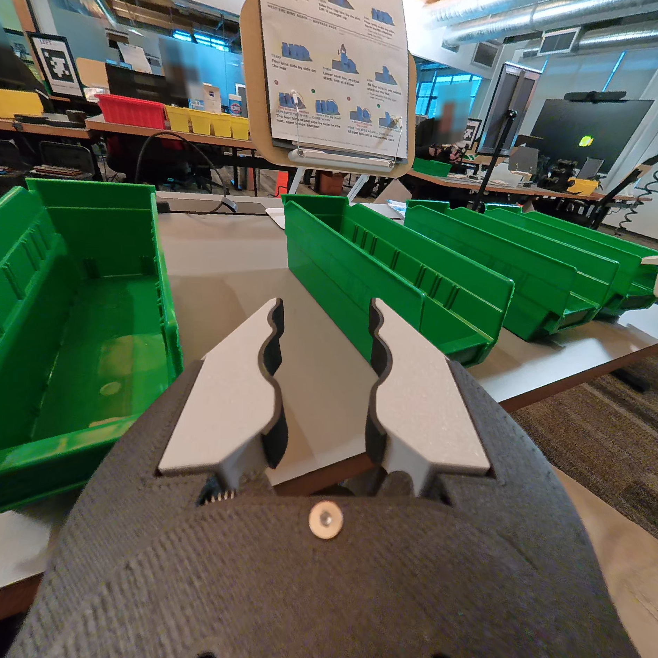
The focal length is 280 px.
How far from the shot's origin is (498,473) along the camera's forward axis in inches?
2.42

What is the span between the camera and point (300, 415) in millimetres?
219

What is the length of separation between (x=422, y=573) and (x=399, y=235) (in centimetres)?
33.4

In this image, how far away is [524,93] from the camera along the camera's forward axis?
1240mm

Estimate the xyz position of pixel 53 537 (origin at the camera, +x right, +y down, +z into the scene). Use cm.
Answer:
(-13.7, 10.3, 14.0)

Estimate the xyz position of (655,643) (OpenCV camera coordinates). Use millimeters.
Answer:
(236, 228, 202)

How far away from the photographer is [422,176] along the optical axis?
7.969ft

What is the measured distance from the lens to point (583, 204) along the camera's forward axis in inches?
132.95

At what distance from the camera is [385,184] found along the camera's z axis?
435.8 cm

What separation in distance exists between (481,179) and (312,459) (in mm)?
3349

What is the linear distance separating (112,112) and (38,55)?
1163 mm

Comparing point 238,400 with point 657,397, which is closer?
point 238,400

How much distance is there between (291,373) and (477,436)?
19.8 centimetres

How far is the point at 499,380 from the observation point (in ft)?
0.940

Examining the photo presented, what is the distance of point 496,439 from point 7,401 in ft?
0.811

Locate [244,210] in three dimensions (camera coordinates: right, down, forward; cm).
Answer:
(-19.6, -27.4, 65.2)

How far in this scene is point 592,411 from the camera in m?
1.315

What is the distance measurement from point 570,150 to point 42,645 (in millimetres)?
7294

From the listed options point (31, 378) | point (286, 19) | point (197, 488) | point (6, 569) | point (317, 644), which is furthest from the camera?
point (286, 19)

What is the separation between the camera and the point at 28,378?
18.7 centimetres

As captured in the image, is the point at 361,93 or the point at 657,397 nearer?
the point at 361,93

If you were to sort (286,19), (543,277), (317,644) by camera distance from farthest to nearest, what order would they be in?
1. (286,19)
2. (543,277)
3. (317,644)

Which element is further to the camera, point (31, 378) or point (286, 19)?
point (286, 19)
